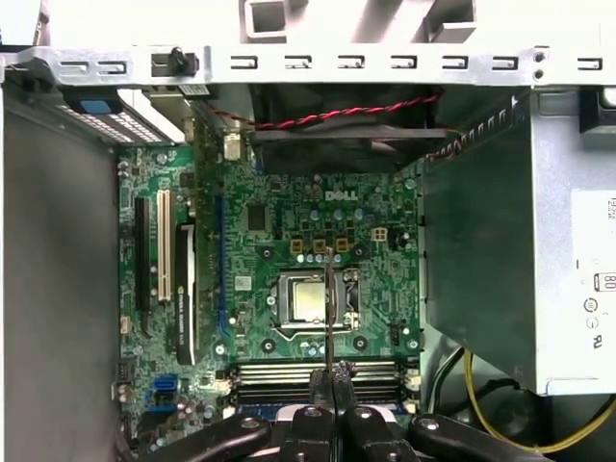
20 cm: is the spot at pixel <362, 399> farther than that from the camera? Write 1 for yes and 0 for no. 1
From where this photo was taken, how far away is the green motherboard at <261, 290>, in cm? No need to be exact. 31 cm
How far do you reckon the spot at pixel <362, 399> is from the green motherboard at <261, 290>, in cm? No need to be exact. 12 cm
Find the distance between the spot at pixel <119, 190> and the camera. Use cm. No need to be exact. 31 cm
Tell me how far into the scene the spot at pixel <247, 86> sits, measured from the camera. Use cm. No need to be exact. 16 cm
